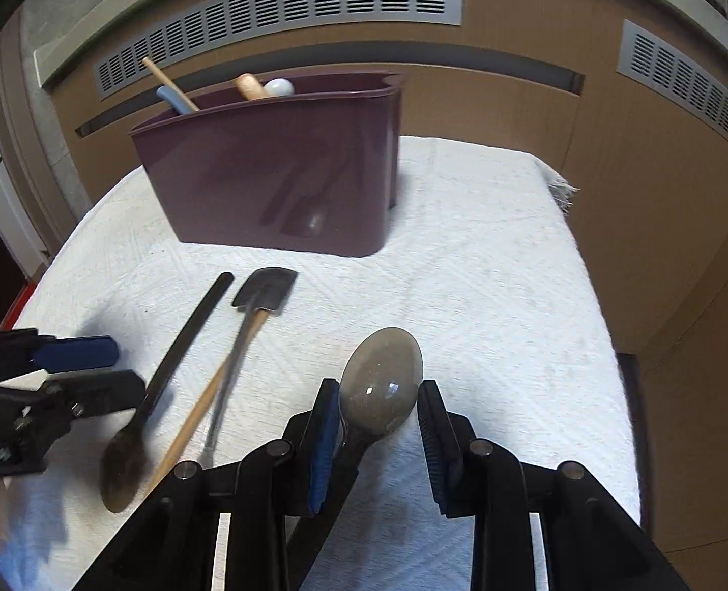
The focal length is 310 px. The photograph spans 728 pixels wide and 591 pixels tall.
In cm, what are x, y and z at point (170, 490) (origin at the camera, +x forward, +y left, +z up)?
(5.6, 4.9, -4.8)

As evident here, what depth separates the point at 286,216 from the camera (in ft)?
0.607

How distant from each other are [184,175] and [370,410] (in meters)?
0.183

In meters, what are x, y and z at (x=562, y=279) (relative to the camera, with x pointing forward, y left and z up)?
(0.178, -0.131, 0.012)

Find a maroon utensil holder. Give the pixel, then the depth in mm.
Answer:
[274, 171], 161 mm

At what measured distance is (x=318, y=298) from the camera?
6.98 inches

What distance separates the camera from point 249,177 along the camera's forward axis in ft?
0.548

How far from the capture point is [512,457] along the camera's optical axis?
68 millimetres

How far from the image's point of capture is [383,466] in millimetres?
115

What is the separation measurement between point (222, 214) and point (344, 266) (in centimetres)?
9.2

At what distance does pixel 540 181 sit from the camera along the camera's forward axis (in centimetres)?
26.6

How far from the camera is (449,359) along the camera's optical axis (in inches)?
5.79

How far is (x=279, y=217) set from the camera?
0.186 meters

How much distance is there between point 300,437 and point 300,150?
13.4 centimetres

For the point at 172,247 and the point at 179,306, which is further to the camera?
the point at 172,247

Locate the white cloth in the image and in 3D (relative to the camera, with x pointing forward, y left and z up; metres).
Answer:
(483, 278), at (0.181, -0.072, 0.011)

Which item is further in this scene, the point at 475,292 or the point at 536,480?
the point at 475,292

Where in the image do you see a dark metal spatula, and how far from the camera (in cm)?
(264,288), 18.0 cm

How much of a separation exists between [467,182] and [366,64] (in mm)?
189

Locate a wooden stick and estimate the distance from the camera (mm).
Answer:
[203, 410], 132 mm

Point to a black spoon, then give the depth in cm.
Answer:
[172,364], 14.9 cm

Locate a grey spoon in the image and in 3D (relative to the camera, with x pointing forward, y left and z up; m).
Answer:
[381,379], at (0.118, -0.007, -0.032)

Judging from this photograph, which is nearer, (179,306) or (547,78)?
(179,306)
